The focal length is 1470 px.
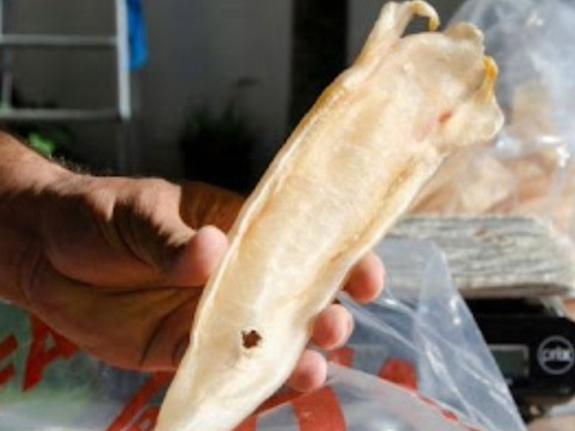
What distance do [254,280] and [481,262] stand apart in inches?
34.3

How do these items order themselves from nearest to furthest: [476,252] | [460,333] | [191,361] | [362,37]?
1. [191,361]
2. [460,333]
3. [476,252]
4. [362,37]

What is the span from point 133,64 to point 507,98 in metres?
5.10

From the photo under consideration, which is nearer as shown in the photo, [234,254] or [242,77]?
[234,254]

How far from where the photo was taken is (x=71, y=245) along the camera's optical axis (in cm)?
90

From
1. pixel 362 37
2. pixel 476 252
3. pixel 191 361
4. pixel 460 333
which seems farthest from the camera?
pixel 362 37

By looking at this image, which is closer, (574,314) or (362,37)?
(574,314)

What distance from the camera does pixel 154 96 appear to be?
773 centimetres

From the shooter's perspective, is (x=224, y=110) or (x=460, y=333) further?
(x=224, y=110)

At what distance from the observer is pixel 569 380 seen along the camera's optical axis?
1487mm

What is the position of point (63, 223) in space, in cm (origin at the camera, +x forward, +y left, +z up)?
(91, 14, -1)

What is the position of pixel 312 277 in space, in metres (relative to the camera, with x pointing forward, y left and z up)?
(0.84, -0.01, -0.04)

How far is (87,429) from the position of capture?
127cm

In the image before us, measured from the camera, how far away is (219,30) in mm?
7607

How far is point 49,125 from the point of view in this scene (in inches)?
295

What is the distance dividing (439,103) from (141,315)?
235mm

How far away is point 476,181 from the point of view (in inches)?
83.4

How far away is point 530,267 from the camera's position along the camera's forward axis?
5.27 ft

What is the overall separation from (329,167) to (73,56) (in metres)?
7.01

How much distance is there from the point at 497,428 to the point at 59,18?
6699mm

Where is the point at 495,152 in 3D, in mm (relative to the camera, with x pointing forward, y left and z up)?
(2121, -300, 91)

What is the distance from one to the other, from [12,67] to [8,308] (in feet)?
21.3

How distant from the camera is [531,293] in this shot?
61.2 inches
